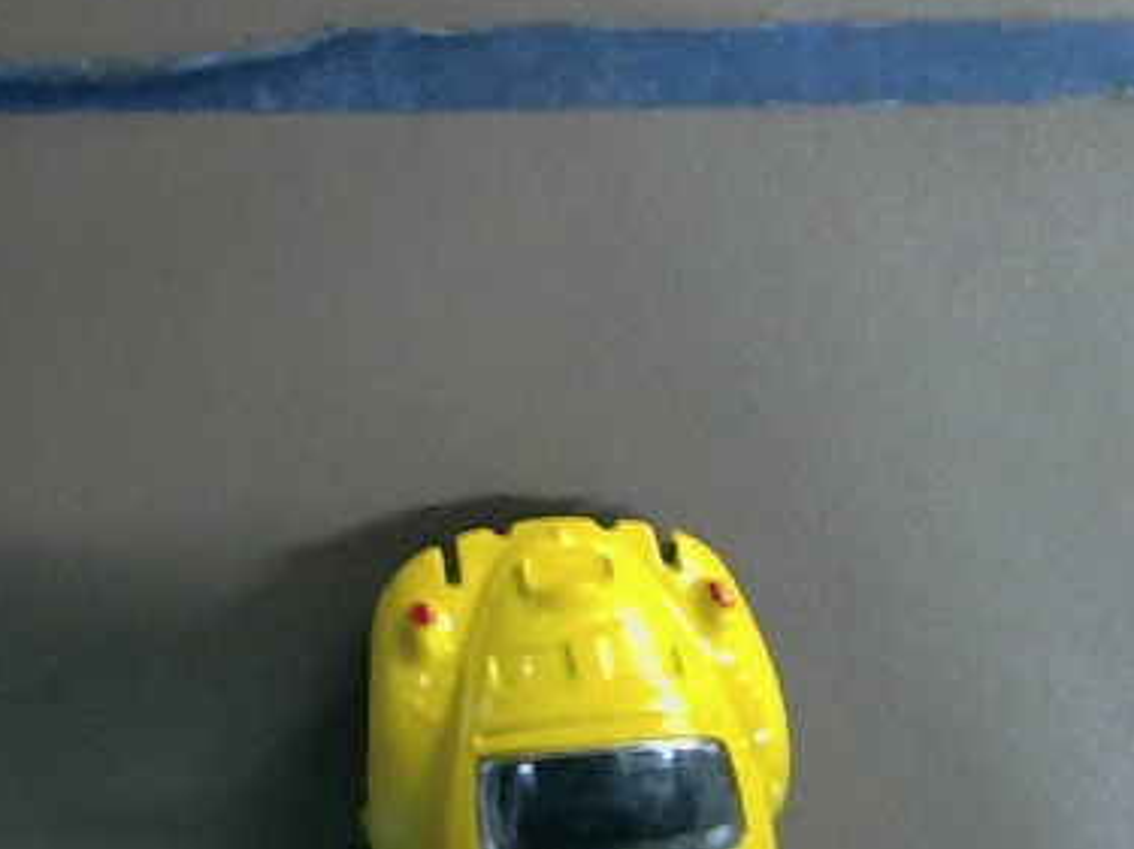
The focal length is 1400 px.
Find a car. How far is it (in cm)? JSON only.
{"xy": [576, 756], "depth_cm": 13.8}
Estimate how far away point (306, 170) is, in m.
0.162
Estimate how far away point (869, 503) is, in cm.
17.2
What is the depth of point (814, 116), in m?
0.165
